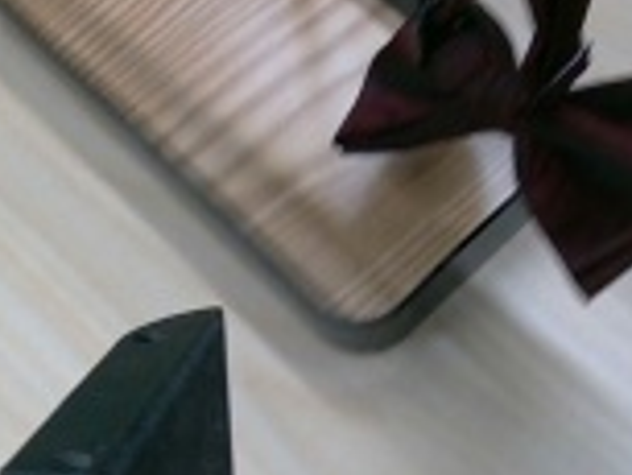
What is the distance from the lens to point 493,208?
0.912ft

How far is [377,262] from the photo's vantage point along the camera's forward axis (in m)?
0.275

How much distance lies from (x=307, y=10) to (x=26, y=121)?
0.337 ft

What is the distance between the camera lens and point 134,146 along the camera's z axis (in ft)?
1.025

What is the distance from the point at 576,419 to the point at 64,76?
0.651 feet

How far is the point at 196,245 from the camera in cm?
29.5

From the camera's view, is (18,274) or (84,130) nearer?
(18,274)

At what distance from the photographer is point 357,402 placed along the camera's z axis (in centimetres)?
26.6

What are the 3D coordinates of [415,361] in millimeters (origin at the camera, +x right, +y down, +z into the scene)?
(31, 38, 269)

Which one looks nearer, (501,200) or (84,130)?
(501,200)

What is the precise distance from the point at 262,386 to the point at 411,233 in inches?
2.56

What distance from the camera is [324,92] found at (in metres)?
0.302

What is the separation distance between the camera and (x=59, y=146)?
12.45 inches

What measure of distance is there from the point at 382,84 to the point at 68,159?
111 mm

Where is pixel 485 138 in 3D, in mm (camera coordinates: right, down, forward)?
(55, -32, 288)

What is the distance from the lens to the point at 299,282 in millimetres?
263

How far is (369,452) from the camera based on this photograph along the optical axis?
0.259 meters

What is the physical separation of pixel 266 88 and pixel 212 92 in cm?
1.8

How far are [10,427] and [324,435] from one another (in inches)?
3.71

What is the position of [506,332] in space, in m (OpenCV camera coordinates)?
(0.059, 0.029, 0.270)
